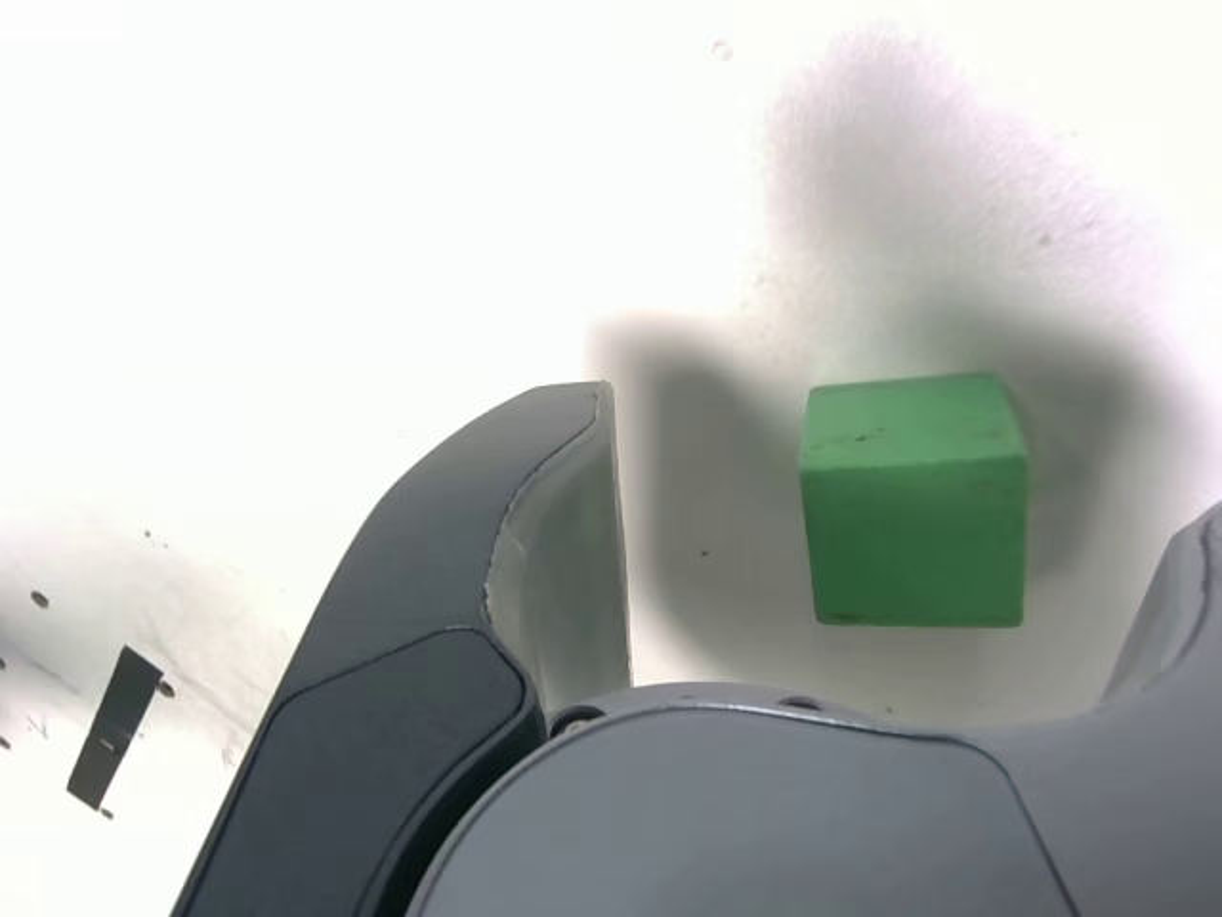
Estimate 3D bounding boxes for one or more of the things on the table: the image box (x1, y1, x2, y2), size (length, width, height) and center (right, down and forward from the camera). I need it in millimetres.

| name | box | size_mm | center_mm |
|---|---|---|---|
| green cube | [800, 374, 1027, 627] | [42, 41, 37] | [65, 7, 163] |

